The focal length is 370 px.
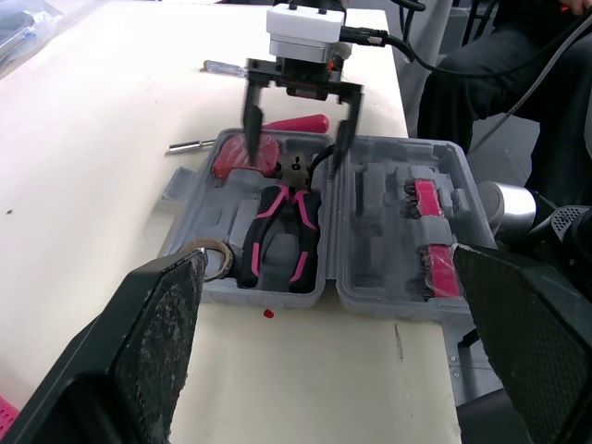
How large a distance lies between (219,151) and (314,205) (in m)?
0.12

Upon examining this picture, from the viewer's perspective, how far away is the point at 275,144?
0.36 metres

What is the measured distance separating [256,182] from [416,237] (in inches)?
5.65

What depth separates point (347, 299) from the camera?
237mm

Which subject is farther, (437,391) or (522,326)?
(437,391)

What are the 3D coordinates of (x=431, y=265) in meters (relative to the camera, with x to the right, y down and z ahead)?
(0.095, 0.029, 0.258)

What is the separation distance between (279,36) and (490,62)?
849 mm

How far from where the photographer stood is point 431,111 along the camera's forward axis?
932 millimetres

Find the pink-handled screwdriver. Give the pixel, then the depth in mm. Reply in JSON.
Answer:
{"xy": [298, 124], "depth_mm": 400}

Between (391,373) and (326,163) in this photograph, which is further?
(326,163)

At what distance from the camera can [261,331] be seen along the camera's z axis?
9.36 inches

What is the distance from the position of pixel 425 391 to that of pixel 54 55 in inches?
27.13

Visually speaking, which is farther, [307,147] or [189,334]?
[307,147]

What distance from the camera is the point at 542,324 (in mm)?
66

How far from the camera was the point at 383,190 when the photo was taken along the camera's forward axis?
1.036 feet

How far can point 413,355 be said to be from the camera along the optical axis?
0.23m

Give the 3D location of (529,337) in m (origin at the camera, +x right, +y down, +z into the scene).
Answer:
(0.045, 0.022, 0.070)

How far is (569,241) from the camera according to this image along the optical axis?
0.31 m
